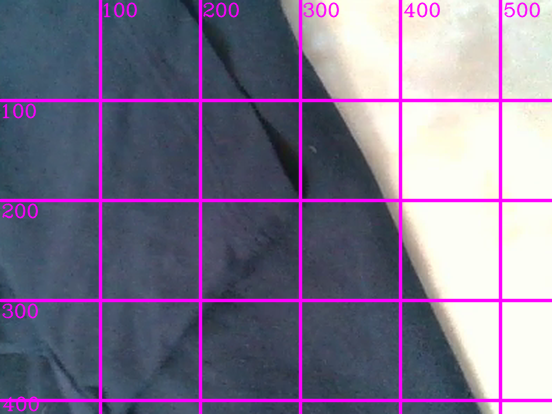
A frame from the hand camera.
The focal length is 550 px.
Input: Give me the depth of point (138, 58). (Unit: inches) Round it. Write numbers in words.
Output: eight inches
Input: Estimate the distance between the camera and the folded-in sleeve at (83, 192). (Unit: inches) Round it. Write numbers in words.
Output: eight inches
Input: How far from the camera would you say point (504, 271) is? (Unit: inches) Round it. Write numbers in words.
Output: six inches
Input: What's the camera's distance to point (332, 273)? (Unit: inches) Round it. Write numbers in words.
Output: six inches
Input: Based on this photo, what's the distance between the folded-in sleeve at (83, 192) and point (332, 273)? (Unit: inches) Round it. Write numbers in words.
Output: four inches
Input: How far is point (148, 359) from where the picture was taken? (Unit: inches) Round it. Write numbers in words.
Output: seven inches
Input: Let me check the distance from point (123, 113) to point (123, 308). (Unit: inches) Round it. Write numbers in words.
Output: three inches
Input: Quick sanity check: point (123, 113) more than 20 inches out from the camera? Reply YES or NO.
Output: NO
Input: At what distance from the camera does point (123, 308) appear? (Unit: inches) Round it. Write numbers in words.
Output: seven inches
